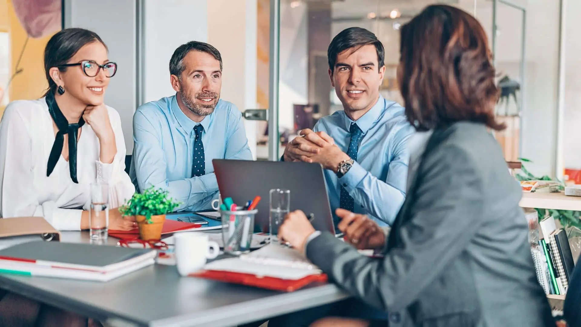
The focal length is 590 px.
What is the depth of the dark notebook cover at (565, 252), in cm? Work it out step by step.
Opposite edges: (556, 232), (569, 281)
Real span ≈ 24.2 cm
Span in the image = sqrt((569 - 556)^2 + (281 - 232)^2) = 51 px
Distance from the camera = focal length * real span / span in the image = 590 * 24.2 / 51 = 280.0 cm
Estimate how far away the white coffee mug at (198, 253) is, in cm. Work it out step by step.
Opposite edges: (174, 253), (219, 253)
Real span ≈ 10.3 cm
Span in the image = 219 - 174 = 45 px
Distance from the camera = focal length * real span / span in the image = 590 * 10.3 / 45 = 135.0 cm
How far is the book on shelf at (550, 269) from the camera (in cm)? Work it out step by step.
Opposite edges: (542, 238), (557, 294)
Real span ≈ 27.3 cm
Span in the image = sqrt((557 - 542)^2 + (294 - 238)^2) = 58 px
Distance from the camera = focal length * real span / span in the image = 590 * 27.3 / 58 = 277.7 cm
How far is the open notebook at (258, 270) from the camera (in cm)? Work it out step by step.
Opposite edges: (210, 262), (326, 281)
Real span ≈ 26.0 cm
Span in the image = sqrt((326 - 210)^2 + (281 - 262)^2) = 118 px
Distance from the camera = focal length * real span / span in the image = 590 * 26.0 / 118 = 130.0 cm
